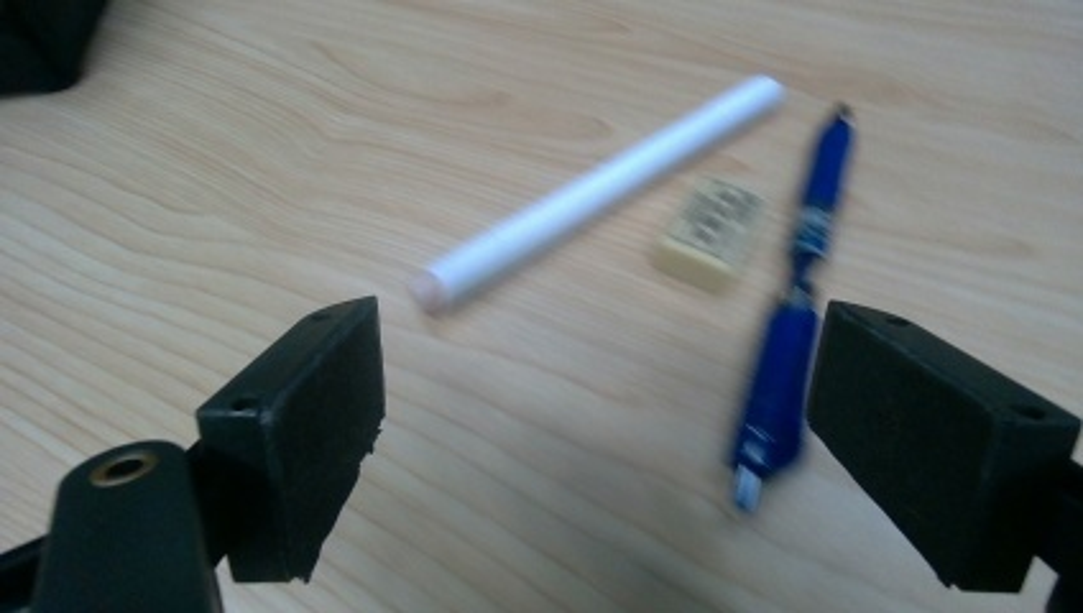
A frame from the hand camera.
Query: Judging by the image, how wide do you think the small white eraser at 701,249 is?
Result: 21 mm
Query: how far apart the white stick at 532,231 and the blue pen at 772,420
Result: 81 mm
